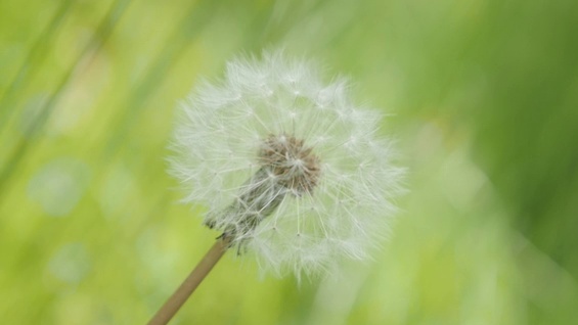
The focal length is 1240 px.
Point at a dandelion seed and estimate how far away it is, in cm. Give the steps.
Position in the image: (286, 165)
Opposite edges: (196, 87), (376, 240)
Apparent span = √((376 - 196)² + (240 - 87)²) = 236 px
Actual span ≈ 4.6 cm
Distance from the camera = focal length × actual span / apparent span = 1240 × 4.6 / 236 = 24.2 cm
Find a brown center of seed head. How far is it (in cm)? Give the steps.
Position in the image: (291, 163)
Opposite edges: (265, 139), (315, 185)
Apparent span = √((315 - 265)² + (185 - 139)²) = 68 px
Actual span ≈ 1.3 cm
Distance from the camera = focal length × actual span / apparent span = 1240 × 1.3 / 68 = 23.7 cm
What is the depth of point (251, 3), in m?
0.32
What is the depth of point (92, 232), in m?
0.30
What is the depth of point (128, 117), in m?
0.31
